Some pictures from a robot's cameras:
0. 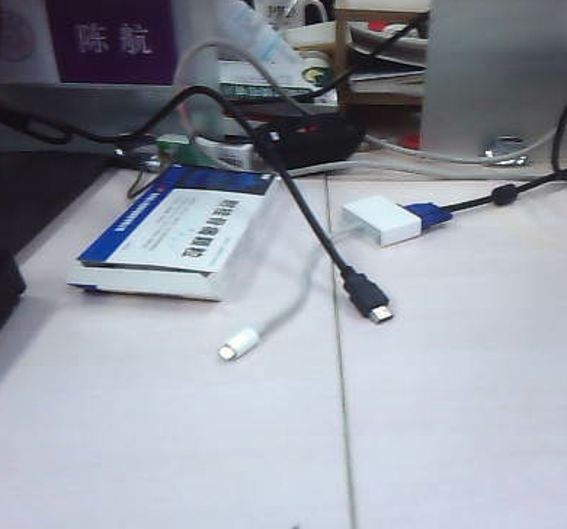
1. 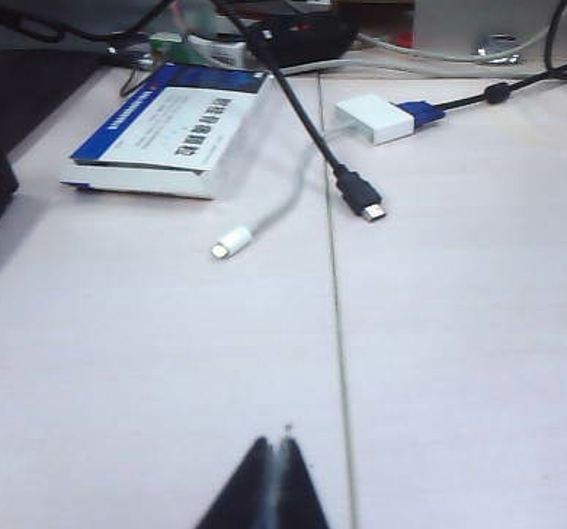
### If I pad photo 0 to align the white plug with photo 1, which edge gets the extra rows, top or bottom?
Bottom

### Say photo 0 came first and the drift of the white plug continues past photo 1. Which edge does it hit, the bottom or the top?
The top

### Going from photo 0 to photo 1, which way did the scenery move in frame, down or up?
Up

